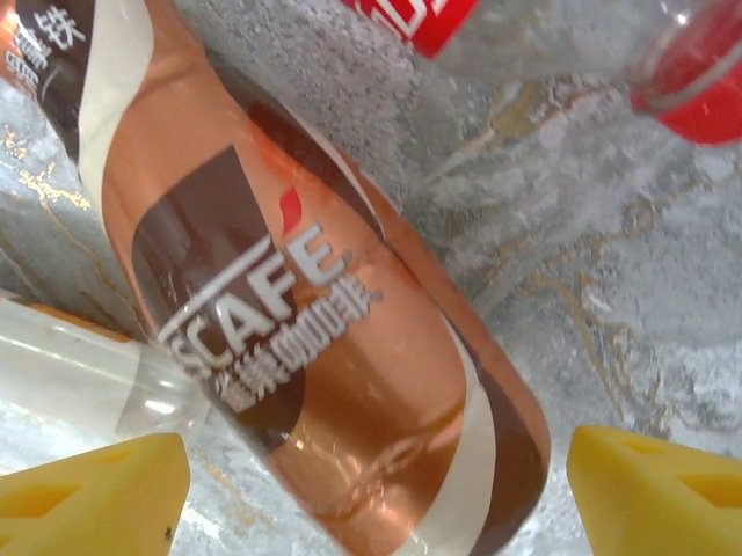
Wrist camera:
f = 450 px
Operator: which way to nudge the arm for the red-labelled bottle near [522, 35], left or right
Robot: right
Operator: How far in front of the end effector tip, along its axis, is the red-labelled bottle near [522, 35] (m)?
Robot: 0.061 m
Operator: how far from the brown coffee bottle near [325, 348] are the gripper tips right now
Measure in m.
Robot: 0.030 m
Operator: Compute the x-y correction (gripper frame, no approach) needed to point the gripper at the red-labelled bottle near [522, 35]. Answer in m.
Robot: right 0.038 m, up 0.079 m
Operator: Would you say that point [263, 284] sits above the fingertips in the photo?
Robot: yes
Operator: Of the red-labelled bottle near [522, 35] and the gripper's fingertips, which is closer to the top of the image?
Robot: the red-labelled bottle near [522, 35]
